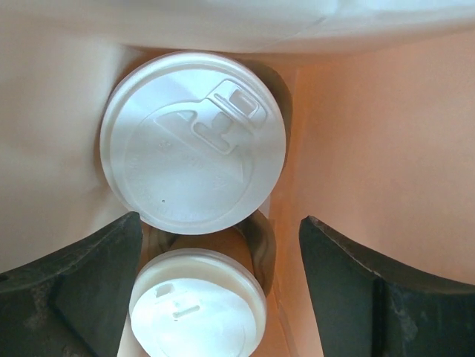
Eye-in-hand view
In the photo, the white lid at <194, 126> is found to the left of the gripper.
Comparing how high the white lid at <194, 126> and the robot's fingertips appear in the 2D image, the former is higher.
